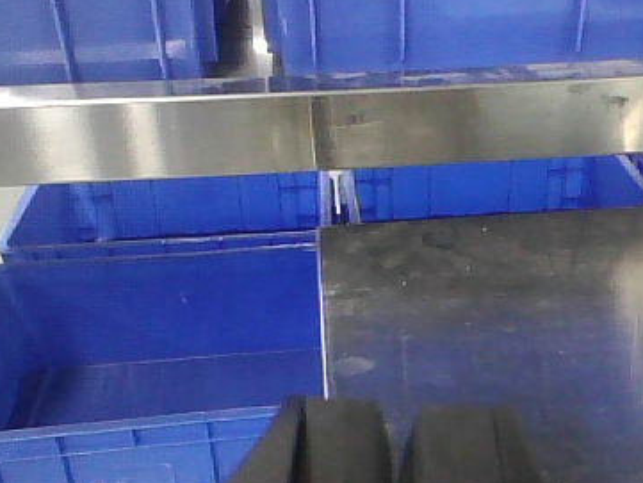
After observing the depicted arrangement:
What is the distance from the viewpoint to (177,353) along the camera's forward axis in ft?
3.983

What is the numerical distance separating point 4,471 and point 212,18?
0.493 metres

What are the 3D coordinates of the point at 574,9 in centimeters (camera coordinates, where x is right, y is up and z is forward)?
(18.5, 16.9, 63.9)

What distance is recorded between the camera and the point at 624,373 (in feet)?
1.576

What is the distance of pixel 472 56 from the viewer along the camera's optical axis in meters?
0.651

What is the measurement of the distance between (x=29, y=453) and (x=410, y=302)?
471mm

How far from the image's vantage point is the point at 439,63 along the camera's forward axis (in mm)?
651

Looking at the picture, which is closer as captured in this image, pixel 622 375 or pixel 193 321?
pixel 622 375

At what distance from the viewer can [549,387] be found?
0.473 meters

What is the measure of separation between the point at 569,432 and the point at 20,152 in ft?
1.331

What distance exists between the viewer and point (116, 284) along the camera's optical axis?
45.66 inches

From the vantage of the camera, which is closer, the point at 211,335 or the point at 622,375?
the point at 622,375

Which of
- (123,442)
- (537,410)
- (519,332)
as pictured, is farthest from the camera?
(123,442)

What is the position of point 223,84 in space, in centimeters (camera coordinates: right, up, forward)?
(-6.8, 10.9, 62.2)

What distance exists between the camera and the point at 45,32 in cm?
62.4

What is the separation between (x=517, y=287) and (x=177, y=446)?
431 mm

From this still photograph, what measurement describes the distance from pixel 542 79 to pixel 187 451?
49.7 cm

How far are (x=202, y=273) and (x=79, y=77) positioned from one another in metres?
0.538

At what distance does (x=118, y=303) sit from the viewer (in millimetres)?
1173

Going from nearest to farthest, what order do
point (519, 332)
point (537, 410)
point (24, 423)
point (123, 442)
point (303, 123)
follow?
point (537, 410), point (519, 332), point (303, 123), point (123, 442), point (24, 423)

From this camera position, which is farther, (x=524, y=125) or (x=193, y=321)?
(x=193, y=321)

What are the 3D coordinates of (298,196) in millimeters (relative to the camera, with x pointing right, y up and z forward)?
(-39, 74, 1469)

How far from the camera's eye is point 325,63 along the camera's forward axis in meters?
0.650
